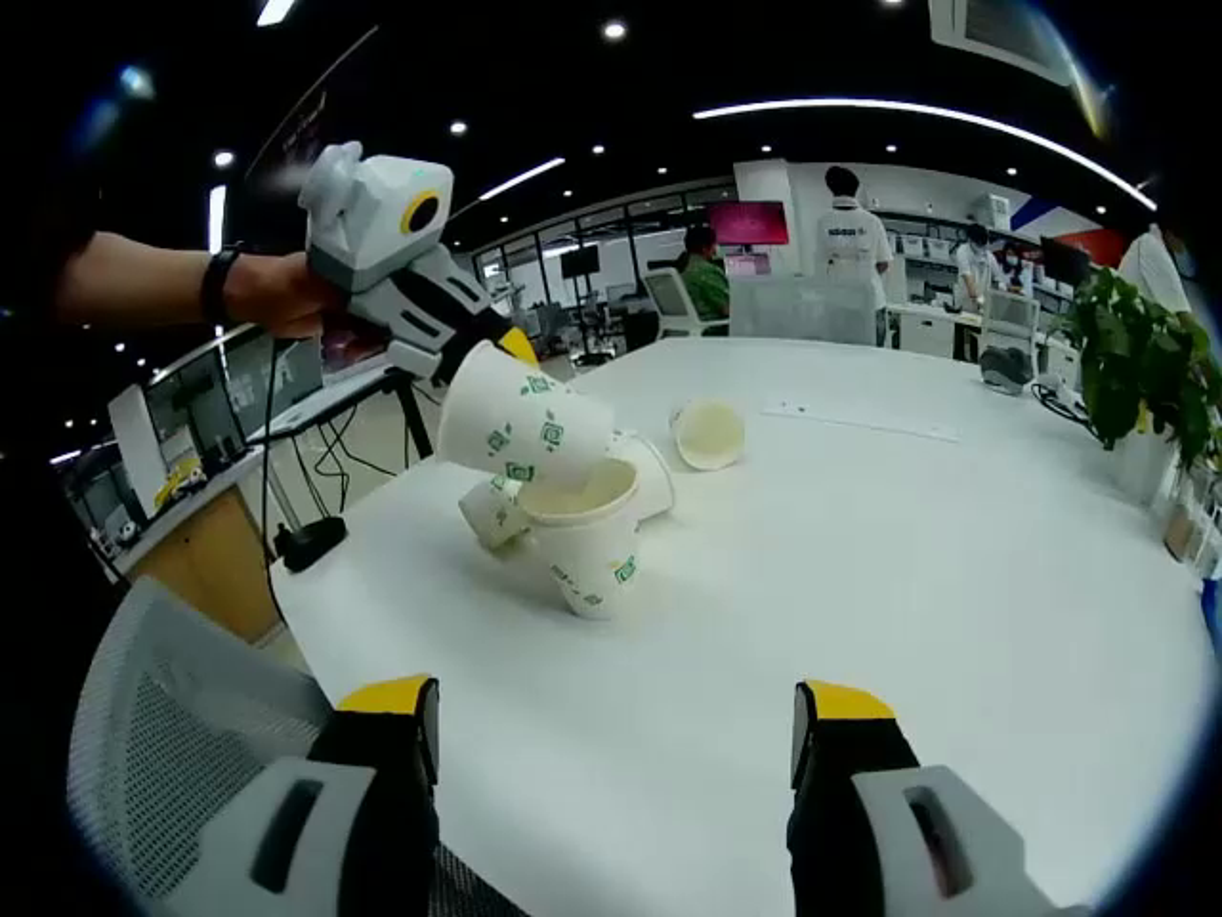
grip width for the white paper cup at x=707, y=428 (centimetres) ... 7.5
